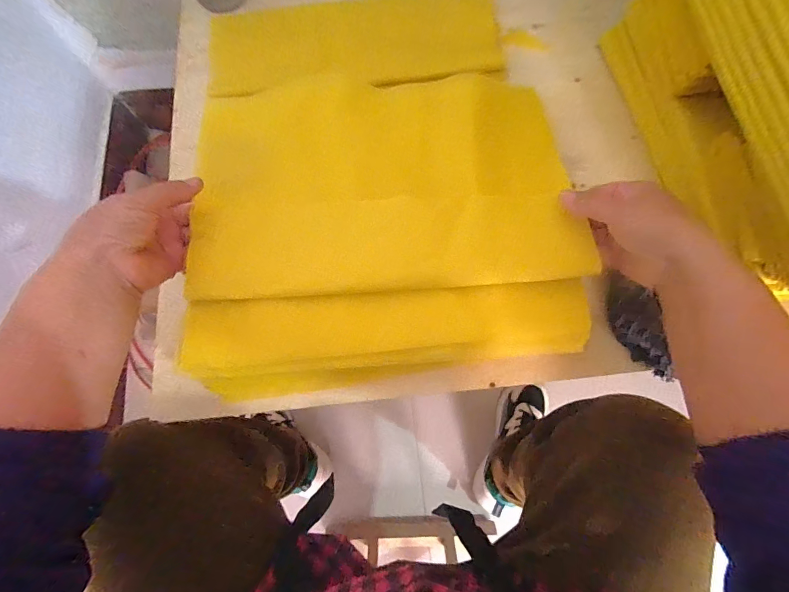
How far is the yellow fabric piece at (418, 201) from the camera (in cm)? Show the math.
Opposite edges: (185, 274), (597, 251)
Physical span ≈ 39.7 cm
Span in the image = √((597 − 185)² + (274 − 251)²) = 413 px
Focal length ≈ 360 px
Depth = focal length × physical span ÷ span in the image = 360 × 39.7 ÷ 413 = 34.6 cm
